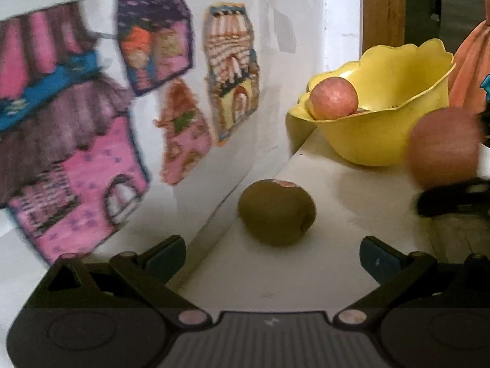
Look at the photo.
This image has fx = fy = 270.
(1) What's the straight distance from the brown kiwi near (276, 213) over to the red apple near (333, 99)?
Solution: 17.1 centimetres
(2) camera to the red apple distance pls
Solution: 30.9 centimetres
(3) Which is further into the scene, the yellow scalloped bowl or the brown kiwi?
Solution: the yellow scalloped bowl
